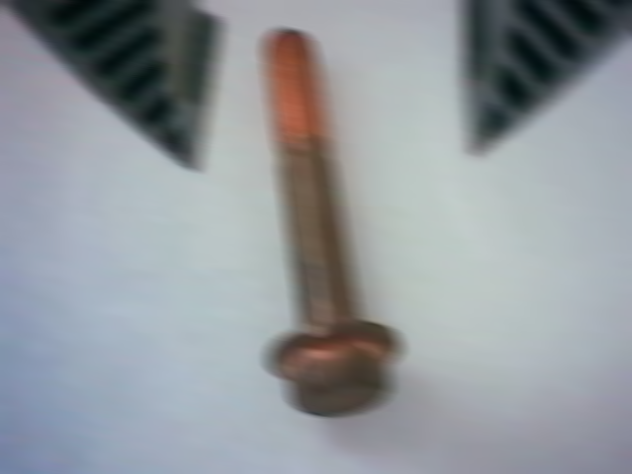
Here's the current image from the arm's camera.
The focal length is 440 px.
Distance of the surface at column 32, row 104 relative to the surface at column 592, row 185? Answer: 22.8 cm
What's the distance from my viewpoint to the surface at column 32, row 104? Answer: 18.2 cm
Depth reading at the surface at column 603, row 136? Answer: 17.0 cm
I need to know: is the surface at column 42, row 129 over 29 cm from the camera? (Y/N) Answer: N
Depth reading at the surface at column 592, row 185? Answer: 17.8 cm
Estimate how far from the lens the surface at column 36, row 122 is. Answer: 18.5 cm
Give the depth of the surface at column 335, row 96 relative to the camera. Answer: 17.1 cm
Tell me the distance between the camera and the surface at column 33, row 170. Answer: 19.5 cm
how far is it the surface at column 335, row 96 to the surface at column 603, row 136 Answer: 10.3 cm
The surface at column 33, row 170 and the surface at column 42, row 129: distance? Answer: 2.0 cm
